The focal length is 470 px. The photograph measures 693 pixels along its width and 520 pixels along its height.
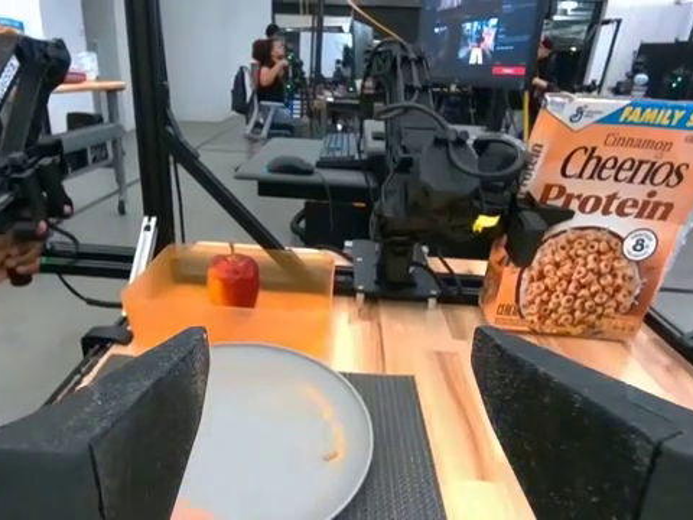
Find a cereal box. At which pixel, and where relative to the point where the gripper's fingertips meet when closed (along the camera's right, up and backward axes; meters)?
[588,217], offset (0.302, 0.073, -0.505)

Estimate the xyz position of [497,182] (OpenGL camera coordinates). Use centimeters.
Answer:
(16.8, 8.7, -54.2)

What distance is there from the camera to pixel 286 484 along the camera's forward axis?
1.269 feet

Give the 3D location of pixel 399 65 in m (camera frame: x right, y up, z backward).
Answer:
(0.071, 0.267, -0.650)

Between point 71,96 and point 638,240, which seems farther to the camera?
point 71,96

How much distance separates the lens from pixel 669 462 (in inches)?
2.41

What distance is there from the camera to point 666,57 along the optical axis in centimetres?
425.9

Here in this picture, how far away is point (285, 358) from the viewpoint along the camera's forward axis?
0.535 m

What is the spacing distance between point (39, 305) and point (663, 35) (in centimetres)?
540.4

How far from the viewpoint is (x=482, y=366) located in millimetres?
106

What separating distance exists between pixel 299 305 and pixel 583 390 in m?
0.612

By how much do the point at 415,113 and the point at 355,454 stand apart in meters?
0.385

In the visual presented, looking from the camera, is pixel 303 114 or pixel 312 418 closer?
pixel 312 418

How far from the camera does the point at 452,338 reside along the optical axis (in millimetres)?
639

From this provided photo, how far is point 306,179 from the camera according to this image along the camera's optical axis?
115.1 centimetres

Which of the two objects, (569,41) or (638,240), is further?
(569,41)

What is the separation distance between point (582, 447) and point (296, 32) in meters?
5.057

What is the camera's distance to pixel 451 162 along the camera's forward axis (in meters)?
0.498
